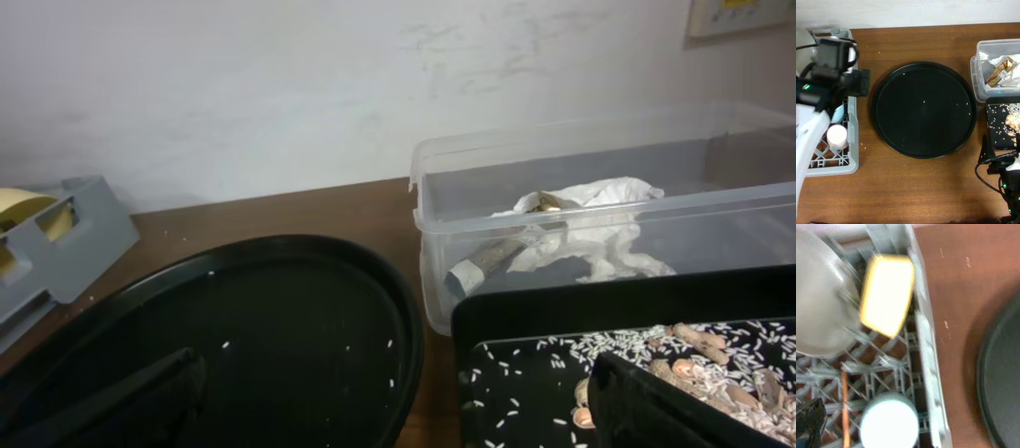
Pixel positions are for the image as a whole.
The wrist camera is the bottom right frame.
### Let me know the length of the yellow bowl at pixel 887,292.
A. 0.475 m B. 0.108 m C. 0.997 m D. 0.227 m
B. 0.108 m

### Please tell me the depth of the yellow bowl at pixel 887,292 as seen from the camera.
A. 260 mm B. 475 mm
A. 260 mm

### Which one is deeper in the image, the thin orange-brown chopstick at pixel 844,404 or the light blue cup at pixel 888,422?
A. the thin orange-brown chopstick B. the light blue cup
A. the thin orange-brown chopstick

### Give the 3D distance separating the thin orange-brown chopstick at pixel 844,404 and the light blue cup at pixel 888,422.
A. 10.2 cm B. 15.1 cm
B. 15.1 cm

